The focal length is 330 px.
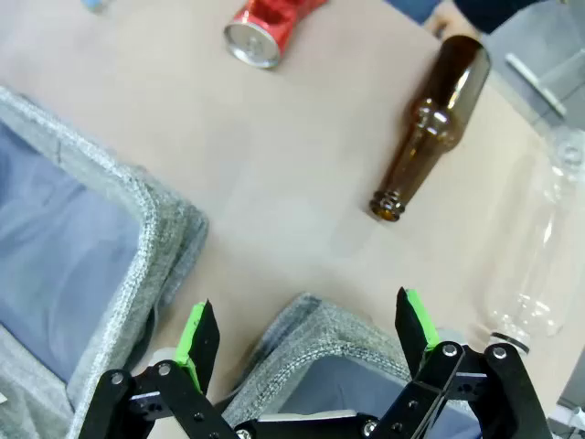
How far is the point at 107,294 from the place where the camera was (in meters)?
0.20

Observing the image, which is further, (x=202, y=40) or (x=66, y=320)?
(x=202, y=40)

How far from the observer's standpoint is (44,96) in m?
0.22

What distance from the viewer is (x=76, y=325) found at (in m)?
0.19

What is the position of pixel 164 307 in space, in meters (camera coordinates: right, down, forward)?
(-0.095, 0.059, 0.219)

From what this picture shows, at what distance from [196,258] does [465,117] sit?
0.25 meters

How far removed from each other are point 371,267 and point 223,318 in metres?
0.12

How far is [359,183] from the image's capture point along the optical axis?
0.25 meters

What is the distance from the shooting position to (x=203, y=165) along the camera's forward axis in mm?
236

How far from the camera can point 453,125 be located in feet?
0.80

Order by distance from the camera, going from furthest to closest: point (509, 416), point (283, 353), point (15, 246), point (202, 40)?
point (202, 40) > point (15, 246) > point (283, 353) > point (509, 416)

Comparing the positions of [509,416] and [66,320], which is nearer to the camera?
[509,416]

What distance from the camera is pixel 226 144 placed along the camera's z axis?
24.0cm

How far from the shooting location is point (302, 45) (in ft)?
0.84

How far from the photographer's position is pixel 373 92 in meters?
0.26

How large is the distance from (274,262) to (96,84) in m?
0.21

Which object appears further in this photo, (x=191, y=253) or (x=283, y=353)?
(x=191, y=253)

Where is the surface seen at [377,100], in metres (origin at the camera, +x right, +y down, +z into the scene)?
(0.068, -0.106, 0.261)

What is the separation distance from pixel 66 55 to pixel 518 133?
453 millimetres

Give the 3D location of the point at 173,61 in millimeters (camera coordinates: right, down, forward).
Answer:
(-103, -136, 240)

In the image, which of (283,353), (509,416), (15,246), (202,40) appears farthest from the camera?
(202,40)

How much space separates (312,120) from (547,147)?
0.872ft

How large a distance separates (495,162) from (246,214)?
23.4 centimetres
